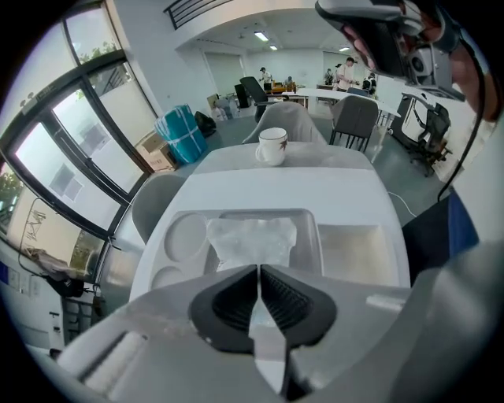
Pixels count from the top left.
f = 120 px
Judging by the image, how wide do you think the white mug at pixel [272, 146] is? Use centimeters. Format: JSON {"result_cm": 7}
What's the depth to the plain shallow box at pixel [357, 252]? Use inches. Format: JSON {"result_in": 7}
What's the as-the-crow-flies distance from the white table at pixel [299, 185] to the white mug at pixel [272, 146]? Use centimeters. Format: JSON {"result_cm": 12}
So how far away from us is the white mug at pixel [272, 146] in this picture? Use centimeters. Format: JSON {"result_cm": 27}
